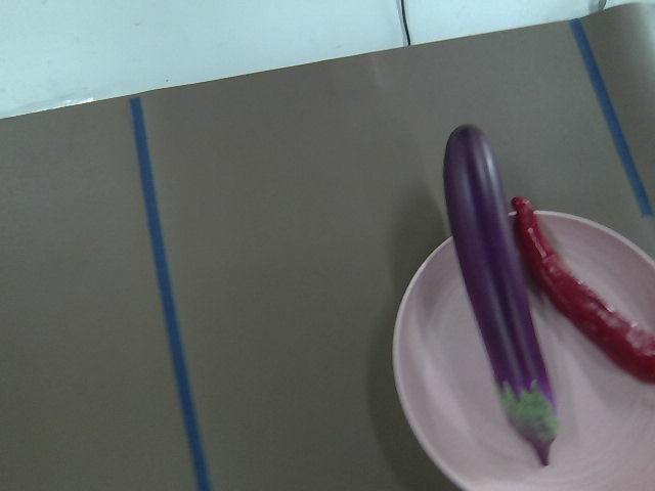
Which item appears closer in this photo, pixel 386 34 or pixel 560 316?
pixel 560 316

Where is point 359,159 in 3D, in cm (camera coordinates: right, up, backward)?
(2.7, 7.6, -40.6)

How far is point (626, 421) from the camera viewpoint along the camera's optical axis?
0.356 metres

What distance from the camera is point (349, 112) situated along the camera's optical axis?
0.414 meters

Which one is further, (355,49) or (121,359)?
(355,49)

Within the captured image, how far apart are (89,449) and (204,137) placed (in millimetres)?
263

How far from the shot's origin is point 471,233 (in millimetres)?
337

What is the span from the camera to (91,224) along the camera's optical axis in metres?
0.393

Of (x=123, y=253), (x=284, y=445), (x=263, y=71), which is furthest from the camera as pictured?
(x=263, y=71)

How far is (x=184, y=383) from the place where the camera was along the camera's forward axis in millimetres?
370

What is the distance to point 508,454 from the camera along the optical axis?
0.355 meters

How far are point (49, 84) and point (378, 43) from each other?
1.019 feet

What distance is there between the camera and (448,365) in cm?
36.7

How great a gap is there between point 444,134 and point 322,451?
27.8 cm

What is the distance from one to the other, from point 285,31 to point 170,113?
13.9 cm

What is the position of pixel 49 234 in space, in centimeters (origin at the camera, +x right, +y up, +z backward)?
(-22.9, 1.1, -39.1)

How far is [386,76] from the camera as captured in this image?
1.382ft

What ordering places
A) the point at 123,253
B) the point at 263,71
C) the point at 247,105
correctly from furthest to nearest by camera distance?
the point at 263,71 → the point at 247,105 → the point at 123,253

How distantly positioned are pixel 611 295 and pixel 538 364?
9.9 cm

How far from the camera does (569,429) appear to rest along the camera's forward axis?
0.358 metres

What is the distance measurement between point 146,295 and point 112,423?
101 millimetres

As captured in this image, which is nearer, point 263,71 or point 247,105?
point 247,105

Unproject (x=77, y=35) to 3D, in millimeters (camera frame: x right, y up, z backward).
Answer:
(-242, 206, -458)
